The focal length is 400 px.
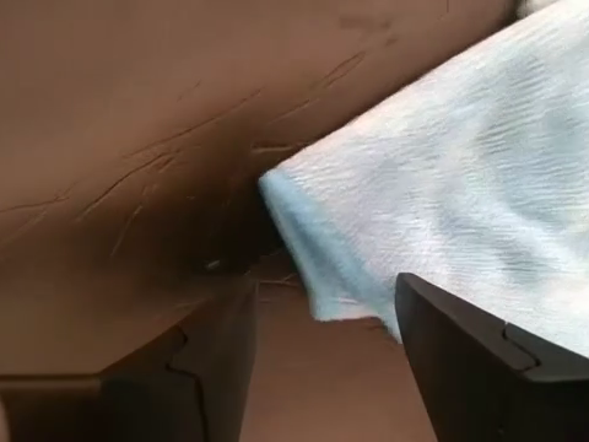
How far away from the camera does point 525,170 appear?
12.2 cm

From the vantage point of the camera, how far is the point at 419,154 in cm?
11.4

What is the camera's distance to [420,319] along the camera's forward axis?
89mm

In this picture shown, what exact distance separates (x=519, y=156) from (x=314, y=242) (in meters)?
0.068

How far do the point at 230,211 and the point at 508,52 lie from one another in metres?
0.092

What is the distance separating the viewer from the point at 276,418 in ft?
0.428

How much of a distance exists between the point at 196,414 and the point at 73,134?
0.275ft

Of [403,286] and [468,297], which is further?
[468,297]

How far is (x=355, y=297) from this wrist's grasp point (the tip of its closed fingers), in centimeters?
1.3

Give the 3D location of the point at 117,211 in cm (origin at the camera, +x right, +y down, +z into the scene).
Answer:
(-5.0, -0.3, 11.1)

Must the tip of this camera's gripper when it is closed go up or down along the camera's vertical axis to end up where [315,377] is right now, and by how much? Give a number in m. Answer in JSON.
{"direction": "down", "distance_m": 0.031}

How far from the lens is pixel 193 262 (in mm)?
117

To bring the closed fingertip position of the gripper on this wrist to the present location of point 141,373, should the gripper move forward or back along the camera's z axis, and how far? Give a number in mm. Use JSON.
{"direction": "back", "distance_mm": 54}

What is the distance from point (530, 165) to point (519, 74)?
0.027m

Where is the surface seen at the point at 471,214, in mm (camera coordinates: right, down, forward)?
(54, -2, 121)

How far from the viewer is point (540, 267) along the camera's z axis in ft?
0.423

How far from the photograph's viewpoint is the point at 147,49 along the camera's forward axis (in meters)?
0.105

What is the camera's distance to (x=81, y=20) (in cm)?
10.2

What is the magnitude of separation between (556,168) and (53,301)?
0.513 feet

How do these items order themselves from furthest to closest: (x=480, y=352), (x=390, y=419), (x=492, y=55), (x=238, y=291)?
(x=390, y=419), (x=492, y=55), (x=238, y=291), (x=480, y=352)

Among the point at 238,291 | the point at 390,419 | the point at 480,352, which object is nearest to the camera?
the point at 480,352

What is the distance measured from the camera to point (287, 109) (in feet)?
0.375

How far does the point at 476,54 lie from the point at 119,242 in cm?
11.5

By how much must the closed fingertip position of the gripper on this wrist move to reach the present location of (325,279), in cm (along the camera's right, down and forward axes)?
(0.0, -0.3, 0.8)

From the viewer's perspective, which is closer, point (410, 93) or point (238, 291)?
point (238, 291)

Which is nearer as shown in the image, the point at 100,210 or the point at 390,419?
the point at 100,210

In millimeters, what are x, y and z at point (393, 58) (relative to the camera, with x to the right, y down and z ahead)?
(29, -48, 117)
